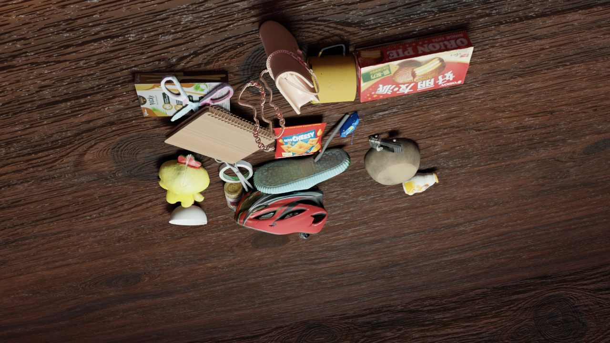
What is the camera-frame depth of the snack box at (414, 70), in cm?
94.2
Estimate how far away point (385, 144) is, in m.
1.17
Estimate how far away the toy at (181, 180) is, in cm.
118.3
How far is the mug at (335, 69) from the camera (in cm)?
90.5
